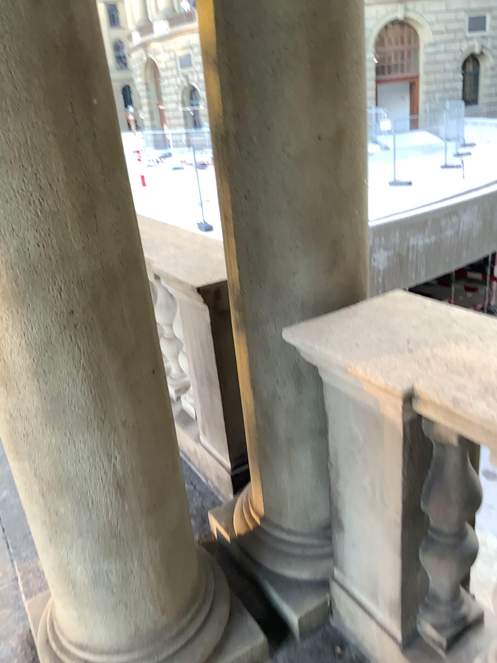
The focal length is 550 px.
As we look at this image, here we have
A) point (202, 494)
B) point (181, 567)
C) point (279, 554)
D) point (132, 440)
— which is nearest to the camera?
point (132, 440)

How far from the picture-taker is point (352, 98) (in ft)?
4.32

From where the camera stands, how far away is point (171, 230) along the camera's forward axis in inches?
87.7

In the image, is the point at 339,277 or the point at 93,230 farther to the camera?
the point at 339,277

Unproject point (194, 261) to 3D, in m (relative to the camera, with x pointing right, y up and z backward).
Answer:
(-0.19, 0.23, -2.00)

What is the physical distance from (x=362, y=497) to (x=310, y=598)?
0.50m

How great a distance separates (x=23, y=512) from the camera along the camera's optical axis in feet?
4.47

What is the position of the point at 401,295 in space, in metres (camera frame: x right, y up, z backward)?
(0.40, 0.08, -1.43)

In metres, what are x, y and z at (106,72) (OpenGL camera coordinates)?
(-0.28, 0.50, -1.08)

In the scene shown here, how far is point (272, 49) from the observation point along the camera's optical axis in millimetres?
1228

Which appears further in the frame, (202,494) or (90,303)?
(202,494)

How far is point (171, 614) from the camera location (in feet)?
4.86

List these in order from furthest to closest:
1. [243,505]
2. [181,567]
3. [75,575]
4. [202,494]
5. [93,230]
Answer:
[202,494] → [243,505] → [181,567] → [75,575] → [93,230]

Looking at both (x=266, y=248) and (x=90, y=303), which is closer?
(x=90, y=303)

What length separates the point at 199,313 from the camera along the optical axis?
2.01 m

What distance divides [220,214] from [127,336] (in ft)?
1.53

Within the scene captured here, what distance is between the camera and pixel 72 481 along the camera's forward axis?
49.1 inches

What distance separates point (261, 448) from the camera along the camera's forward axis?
1.76 meters

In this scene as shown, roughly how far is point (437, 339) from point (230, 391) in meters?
0.91

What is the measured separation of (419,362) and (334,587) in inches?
35.3

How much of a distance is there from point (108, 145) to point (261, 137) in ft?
1.26

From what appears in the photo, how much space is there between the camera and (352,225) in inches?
56.5

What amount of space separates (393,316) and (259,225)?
40 centimetres
